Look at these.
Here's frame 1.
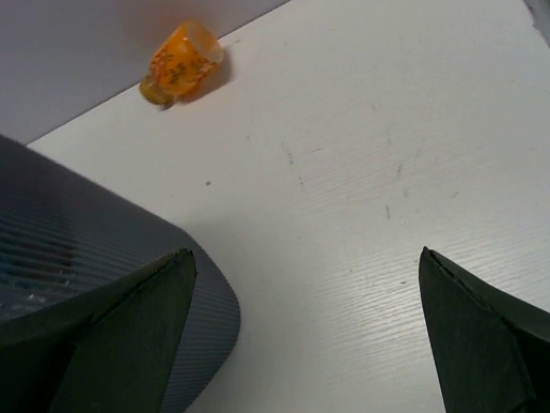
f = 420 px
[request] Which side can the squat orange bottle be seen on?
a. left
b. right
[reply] a.
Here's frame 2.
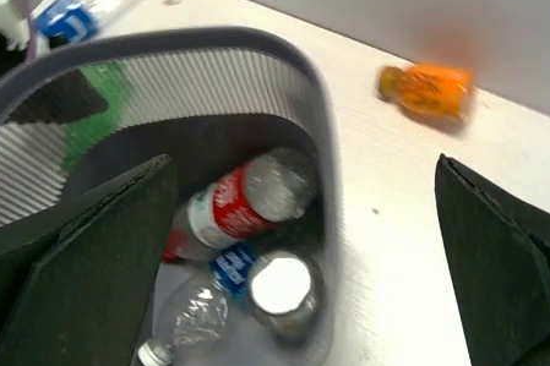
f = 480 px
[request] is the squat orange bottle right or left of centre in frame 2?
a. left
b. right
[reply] b.
